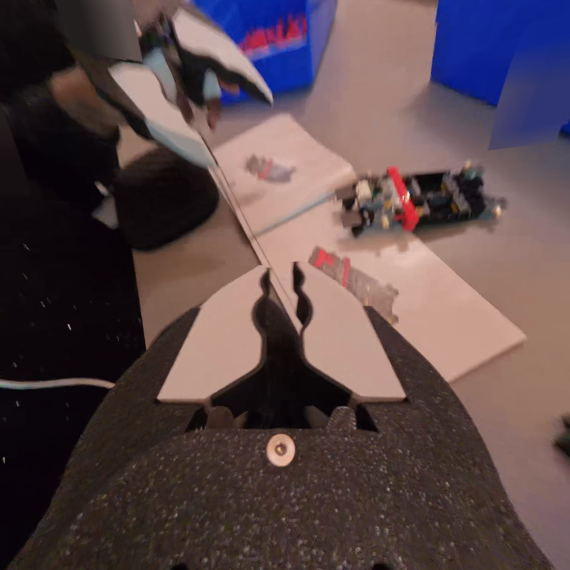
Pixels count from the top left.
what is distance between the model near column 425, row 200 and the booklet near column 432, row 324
around 10.7 cm
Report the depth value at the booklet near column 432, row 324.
around 17.0 cm
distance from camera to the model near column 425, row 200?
around 20.5 cm
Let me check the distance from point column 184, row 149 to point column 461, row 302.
around 23.9 cm
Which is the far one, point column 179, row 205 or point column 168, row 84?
point column 179, row 205
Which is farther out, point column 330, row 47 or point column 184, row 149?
point column 330, row 47
